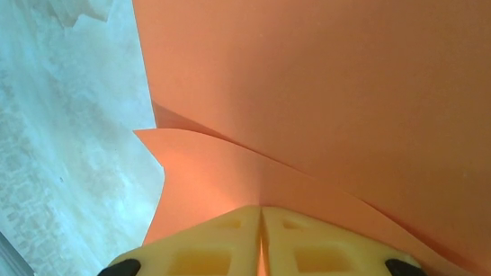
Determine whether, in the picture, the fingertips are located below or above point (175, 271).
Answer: above
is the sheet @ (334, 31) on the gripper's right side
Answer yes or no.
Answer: yes
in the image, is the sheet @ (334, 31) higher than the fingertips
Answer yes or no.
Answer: yes
